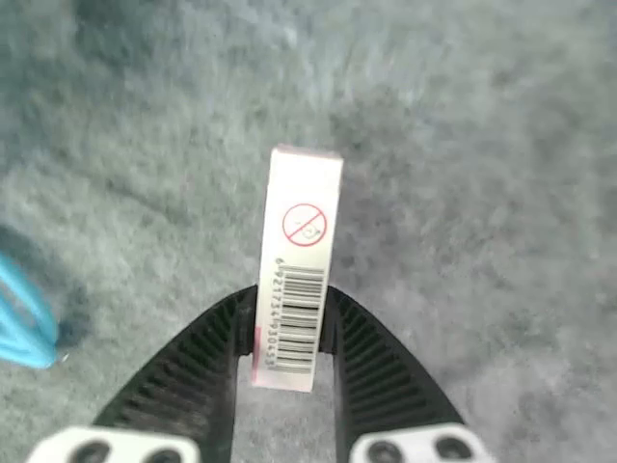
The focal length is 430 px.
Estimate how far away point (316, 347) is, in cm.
11.9
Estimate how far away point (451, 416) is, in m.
0.083
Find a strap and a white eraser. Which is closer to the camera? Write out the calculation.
Strap: at (38, 349), depth ≈ 14.6 cm
White eraser: at (302, 241), depth ≈ 10.8 cm
Comparison: 10.8 < 14.6
Closer to the camera: white eraser
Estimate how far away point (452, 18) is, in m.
0.115
